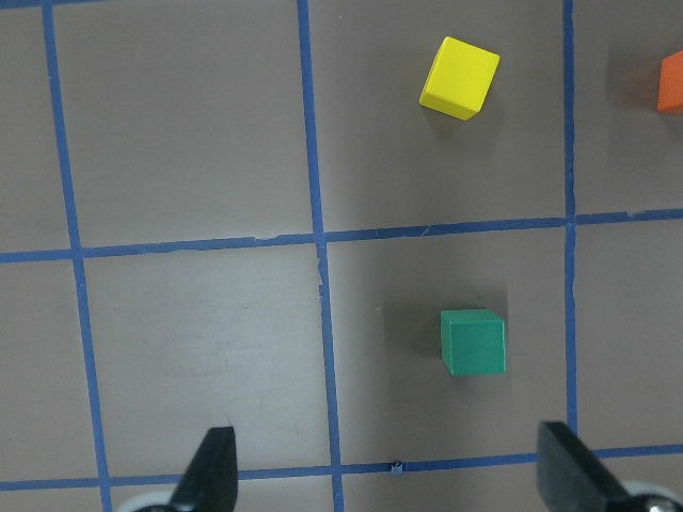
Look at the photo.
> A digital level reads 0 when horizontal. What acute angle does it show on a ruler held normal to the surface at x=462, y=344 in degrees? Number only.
89
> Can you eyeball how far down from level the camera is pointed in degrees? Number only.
84
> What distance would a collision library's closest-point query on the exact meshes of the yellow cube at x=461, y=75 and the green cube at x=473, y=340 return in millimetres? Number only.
173
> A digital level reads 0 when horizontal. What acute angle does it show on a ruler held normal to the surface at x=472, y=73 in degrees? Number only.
89
